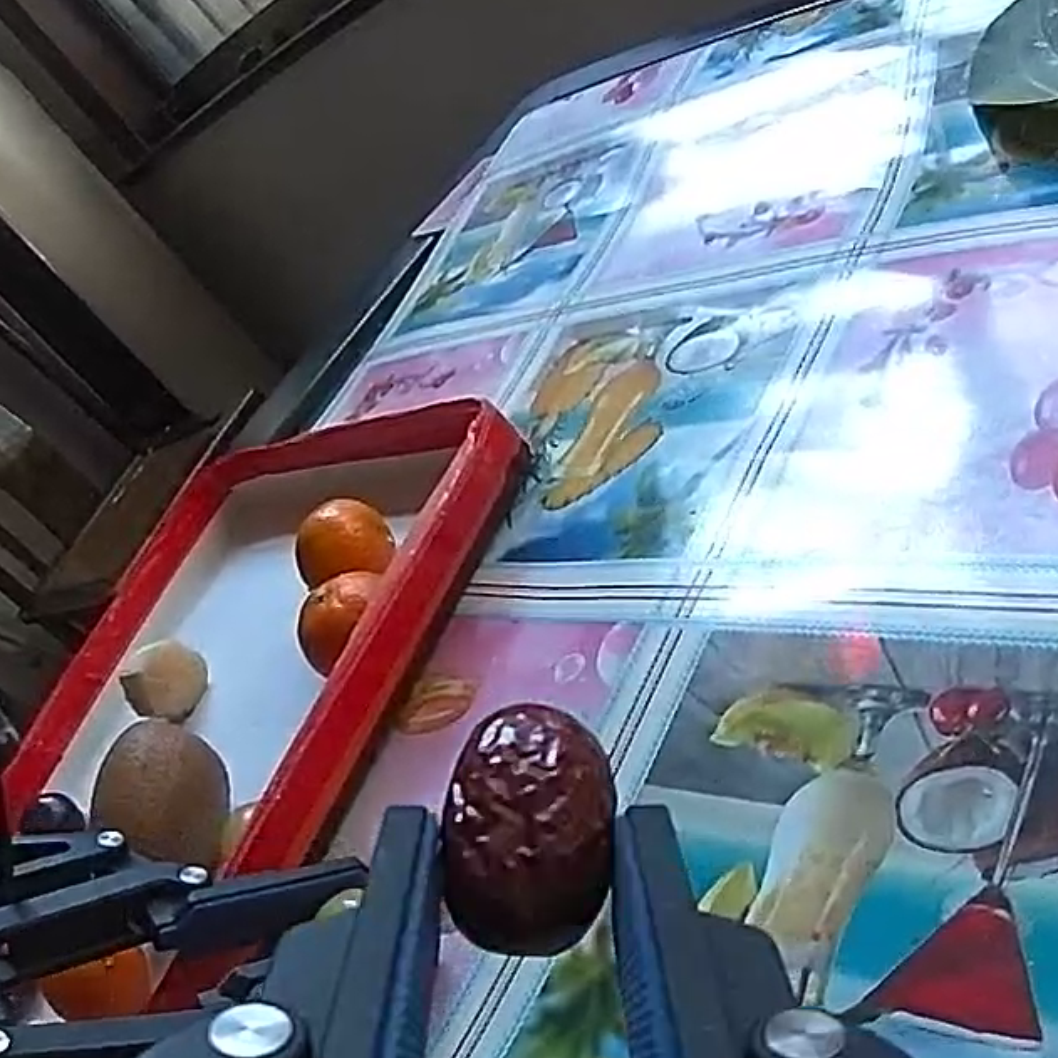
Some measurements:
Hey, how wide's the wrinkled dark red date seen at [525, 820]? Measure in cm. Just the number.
2.0
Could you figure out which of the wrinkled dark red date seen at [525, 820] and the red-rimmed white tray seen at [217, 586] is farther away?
red-rimmed white tray
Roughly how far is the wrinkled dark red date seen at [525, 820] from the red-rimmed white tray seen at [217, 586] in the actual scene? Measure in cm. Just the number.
35.3
